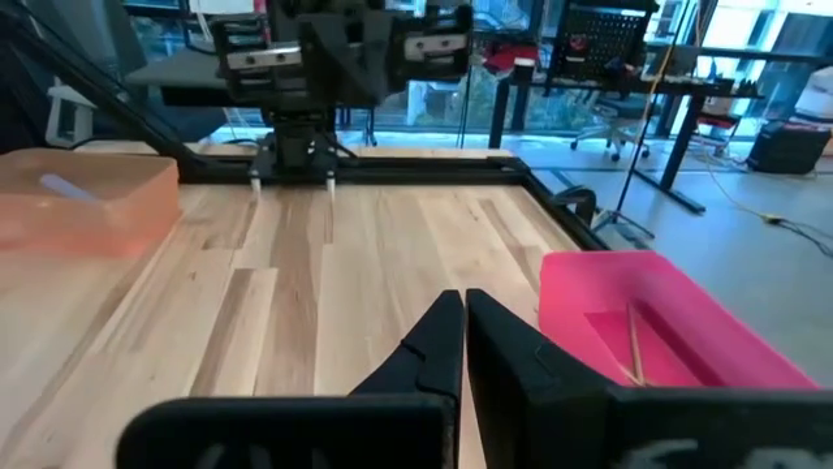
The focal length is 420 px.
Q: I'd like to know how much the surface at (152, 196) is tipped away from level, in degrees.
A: 84°.
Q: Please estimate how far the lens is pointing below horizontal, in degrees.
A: 30°.
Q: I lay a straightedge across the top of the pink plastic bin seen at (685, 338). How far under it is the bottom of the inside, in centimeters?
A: 7cm.
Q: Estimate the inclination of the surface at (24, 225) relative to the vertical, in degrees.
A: 2°.
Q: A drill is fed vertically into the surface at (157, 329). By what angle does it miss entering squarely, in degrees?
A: 0°.
